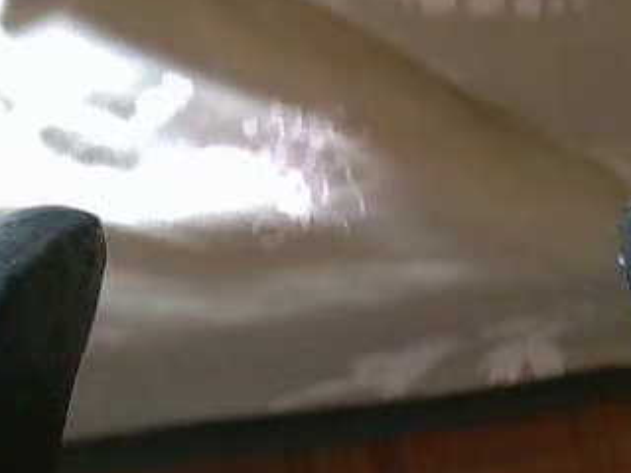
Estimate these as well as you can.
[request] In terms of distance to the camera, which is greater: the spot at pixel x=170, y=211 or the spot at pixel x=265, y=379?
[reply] I think the spot at pixel x=265, y=379.
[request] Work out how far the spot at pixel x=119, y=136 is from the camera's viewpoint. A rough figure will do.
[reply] It's 25 cm away.
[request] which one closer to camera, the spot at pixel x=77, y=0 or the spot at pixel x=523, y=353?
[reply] Looks like the spot at pixel x=77, y=0.
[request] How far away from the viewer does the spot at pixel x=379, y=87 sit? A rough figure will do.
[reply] Approximately 24 cm.
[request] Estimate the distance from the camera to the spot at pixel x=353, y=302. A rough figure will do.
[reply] 26 cm.
